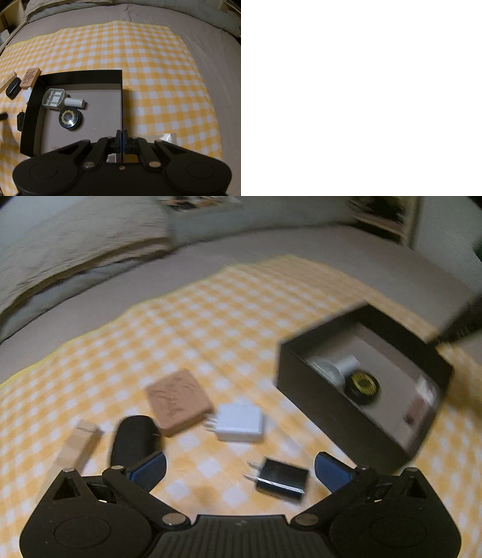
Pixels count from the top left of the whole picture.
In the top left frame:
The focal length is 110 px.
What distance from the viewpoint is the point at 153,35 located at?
1.228ft

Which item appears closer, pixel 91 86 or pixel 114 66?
pixel 91 86

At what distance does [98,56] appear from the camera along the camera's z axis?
0.311 meters

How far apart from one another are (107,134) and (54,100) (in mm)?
151

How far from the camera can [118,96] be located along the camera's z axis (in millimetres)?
256

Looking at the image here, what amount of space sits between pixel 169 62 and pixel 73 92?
29.3cm

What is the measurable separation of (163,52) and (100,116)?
0.286 meters

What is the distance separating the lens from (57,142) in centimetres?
20.7

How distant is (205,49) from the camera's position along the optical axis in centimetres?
37.3

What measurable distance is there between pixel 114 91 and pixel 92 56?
0.482 ft

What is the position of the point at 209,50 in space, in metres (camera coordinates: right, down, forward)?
(0.410, -0.256, 0.371)

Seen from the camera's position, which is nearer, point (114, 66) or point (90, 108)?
point (90, 108)

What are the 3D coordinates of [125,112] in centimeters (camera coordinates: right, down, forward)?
(0.6, 1.6, 24.3)

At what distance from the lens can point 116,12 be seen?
47.1 cm

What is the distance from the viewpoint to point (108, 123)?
23.0 centimetres

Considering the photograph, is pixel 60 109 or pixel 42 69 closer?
pixel 60 109

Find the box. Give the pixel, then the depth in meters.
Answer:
(78, 77), 0.221 meters

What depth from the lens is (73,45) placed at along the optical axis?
339mm
